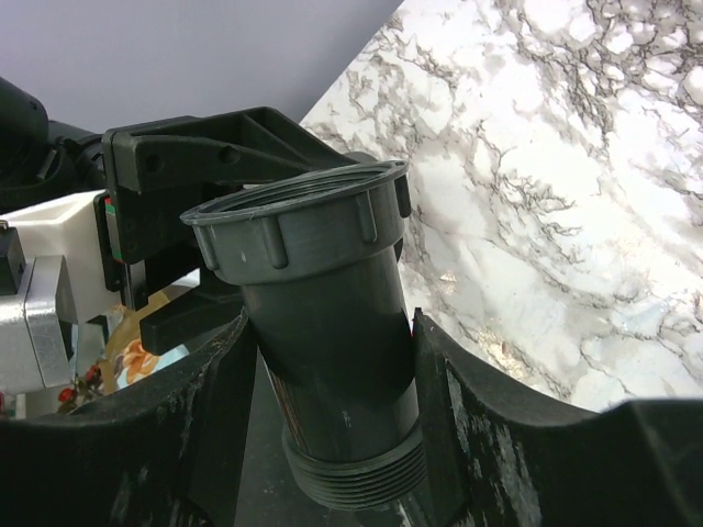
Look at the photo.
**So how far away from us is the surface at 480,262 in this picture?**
46.1cm

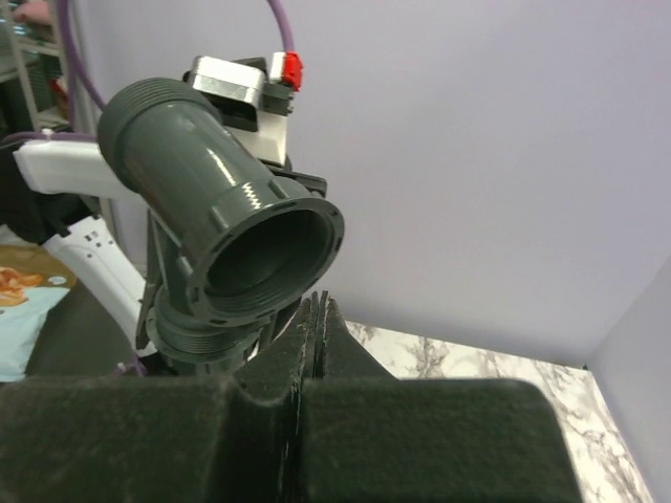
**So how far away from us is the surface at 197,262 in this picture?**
14.2cm

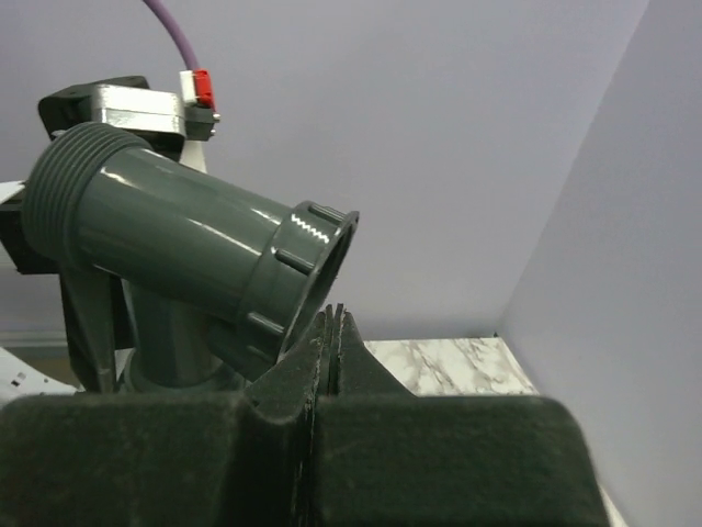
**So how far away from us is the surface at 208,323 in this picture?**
18.5cm

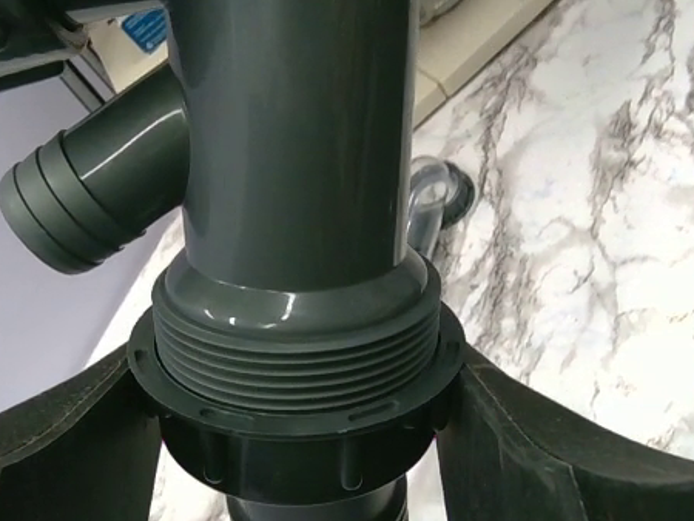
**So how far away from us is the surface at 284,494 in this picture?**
11.0cm

